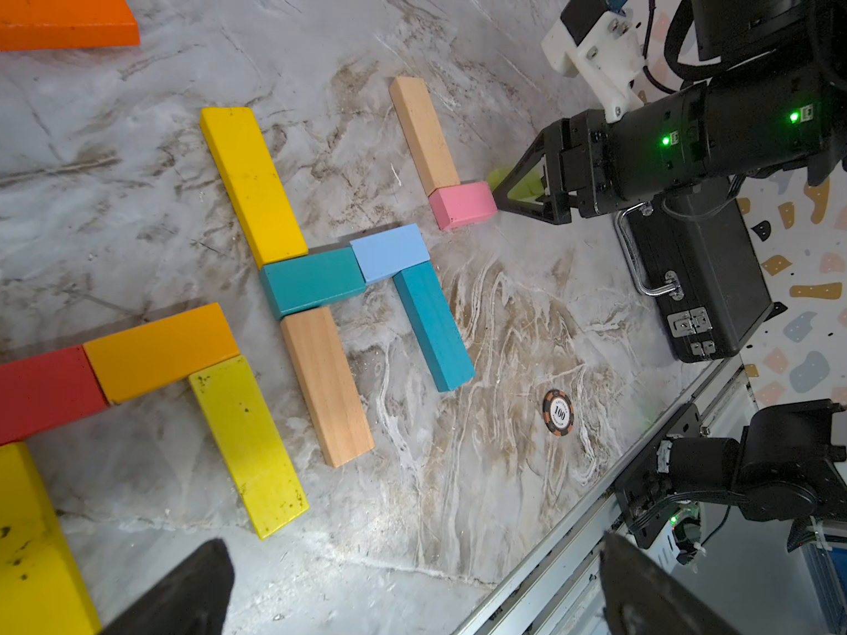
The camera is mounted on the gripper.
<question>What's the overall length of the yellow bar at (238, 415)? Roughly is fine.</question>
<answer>about 9 cm</answer>
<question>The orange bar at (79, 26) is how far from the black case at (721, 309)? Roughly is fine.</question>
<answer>about 59 cm</answer>
